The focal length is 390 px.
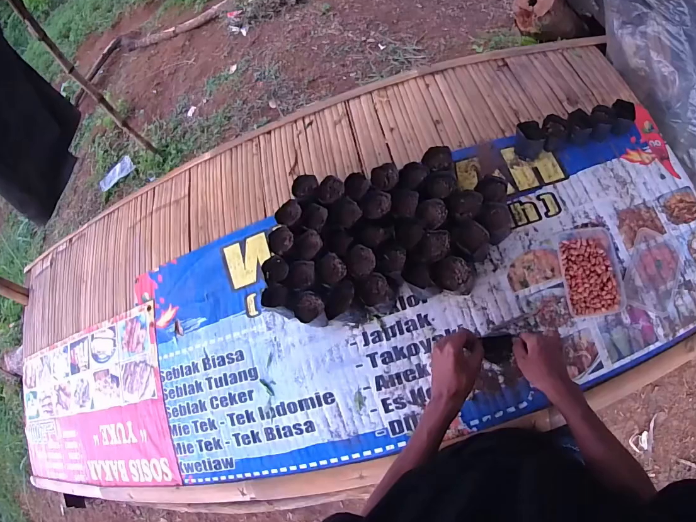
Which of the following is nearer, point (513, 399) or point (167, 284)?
point (513, 399)

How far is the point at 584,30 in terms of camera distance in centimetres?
93.7

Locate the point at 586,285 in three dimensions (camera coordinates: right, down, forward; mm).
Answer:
(430, 50, 608)

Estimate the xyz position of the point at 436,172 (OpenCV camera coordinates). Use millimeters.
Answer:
(172, -175, 738)

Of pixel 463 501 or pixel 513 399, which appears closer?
pixel 463 501

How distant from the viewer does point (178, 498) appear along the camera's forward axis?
2.482 feet

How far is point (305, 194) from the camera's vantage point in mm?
822

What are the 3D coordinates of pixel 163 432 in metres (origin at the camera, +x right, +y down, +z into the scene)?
(-0.488, 0.417, 0.823)

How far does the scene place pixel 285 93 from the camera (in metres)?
2.455

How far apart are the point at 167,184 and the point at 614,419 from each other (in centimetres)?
178.0

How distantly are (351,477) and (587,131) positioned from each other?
2.865ft

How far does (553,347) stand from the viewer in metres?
0.524

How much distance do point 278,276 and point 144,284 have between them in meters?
0.504

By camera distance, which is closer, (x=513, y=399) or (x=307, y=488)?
(x=513, y=399)

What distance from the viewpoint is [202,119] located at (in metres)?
2.764

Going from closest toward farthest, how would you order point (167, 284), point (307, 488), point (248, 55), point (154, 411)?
point (307, 488) → point (154, 411) → point (167, 284) → point (248, 55)

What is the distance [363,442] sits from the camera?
0.677 metres

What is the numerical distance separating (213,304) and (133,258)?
0.387 meters

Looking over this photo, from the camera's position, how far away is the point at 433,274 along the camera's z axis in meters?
0.690

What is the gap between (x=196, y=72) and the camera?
3.195 metres

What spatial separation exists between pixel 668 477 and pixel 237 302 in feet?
5.462

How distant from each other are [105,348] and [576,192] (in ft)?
4.306

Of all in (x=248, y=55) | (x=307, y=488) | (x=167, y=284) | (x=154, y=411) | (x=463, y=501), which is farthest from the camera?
(x=248, y=55)
